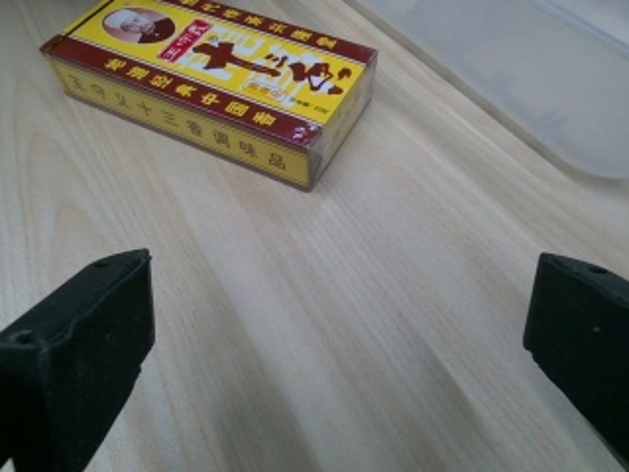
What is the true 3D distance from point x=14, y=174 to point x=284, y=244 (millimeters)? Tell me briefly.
From point x=14, y=174 to point x=284, y=244 it is 112 millimeters.
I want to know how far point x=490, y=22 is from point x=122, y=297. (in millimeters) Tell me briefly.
Point x=122, y=297 lies at a distance from point x=490, y=22 of about 151 millimeters.
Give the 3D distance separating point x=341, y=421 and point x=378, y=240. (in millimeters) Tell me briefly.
Going straight from point x=341, y=421 to point x=378, y=240 covers 59 millimeters.
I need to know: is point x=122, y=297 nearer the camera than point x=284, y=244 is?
Yep
